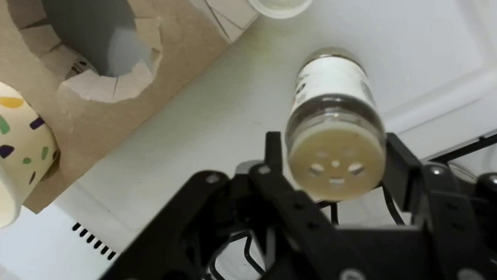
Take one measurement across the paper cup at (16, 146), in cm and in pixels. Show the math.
Actual span: about 7.3 cm
Opposite edges: (16, 91), (16, 218)
Span in pixels = 218 - 91 = 127 px
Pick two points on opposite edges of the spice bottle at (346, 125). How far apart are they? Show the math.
Actual span: about 4.5 cm
Opposite edges: (287, 125), (383, 125)
Span in pixels = 383 - 287 = 96 px
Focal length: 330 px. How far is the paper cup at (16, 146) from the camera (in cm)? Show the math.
Depth = focal length * actual span / span in pixels = 330 * 7.3 / 127 = 19.0 cm
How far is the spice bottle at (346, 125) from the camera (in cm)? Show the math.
Depth = focal length * actual span / span in pixels = 330 * 4.5 / 96 = 15.5 cm
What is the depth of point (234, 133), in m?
0.277
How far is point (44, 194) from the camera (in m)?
0.231
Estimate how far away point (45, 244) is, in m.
0.361
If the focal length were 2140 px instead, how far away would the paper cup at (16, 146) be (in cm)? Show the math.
Depth = focal length * actual span / span in pixels = 2140 * 7.3 / 127 = 123.0 cm
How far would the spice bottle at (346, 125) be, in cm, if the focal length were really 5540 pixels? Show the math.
Depth = focal length * actual span / span in pixels = 5540 * 4.5 / 96 = 259.7 cm
